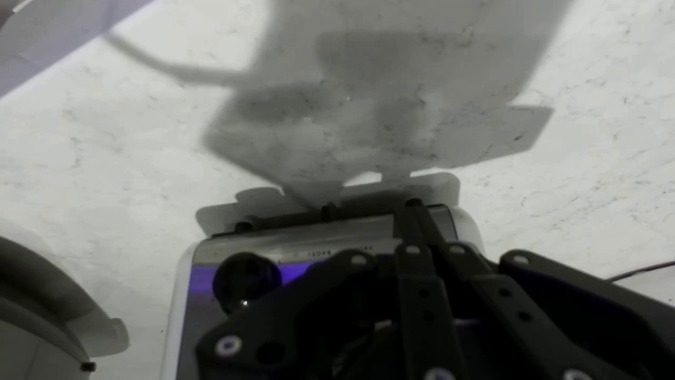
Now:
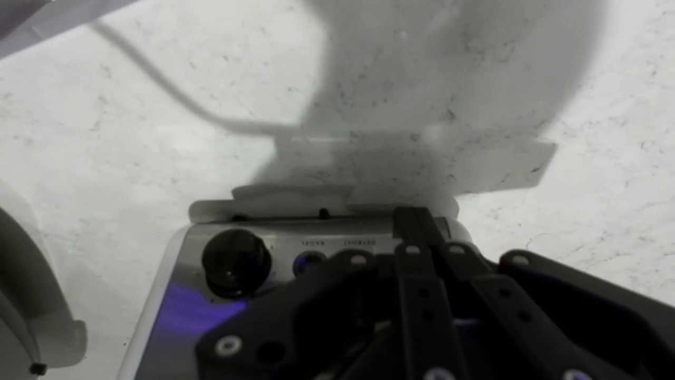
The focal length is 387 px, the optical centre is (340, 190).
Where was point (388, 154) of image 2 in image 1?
[366, 146]
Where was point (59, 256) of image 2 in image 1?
[79, 271]
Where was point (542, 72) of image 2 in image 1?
[507, 49]
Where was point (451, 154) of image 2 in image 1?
[428, 137]
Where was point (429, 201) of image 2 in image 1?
[416, 180]
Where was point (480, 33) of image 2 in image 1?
[434, 23]
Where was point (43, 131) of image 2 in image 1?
[29, 174]
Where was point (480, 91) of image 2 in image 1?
[446, 76]
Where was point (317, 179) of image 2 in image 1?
[301, 177]
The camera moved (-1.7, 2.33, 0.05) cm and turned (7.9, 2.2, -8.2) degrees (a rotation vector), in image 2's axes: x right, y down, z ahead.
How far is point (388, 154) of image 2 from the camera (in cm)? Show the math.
Same point in image 1: (366, 146)
Lens distortion: small
With the camera's turn undone = (366, 146) rotated by (-7.9, -2.2, 8.2) degrees = (353, 202)
Shift in y = 202 − 154 = 48 px
Pixels from centre = 202 − 190 = 12 px
Depth = (focal length × move down − pixels from centre × move ahead) ÷ shift = (387 × 2.33 − 12 × 0.05) ÷ 48 = (901.71 − 0.6) ÷ 48 = 901.11 ÷ 48 = 18.8 cm
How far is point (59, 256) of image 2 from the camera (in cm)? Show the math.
Same point in image 1: (79, 271)
Lens distortion: small
With the camera's turn undone = (79, 271) rotated by (-7.9, -2.2, 8.2) degrees = (34, 289)
Shift in y = 289 − 256 = 33 px
Pixels from centre = 289 − 190 = 99 px
Depth = (focal length × move down − pixels from centre × move ahead) ÷ shift = (387 × 2.33 − 99 × 0.05) ÷ 33 = (901.71 − 4.95) ÷ 33 = 896.76 ÷ 33 = 27.2 cm
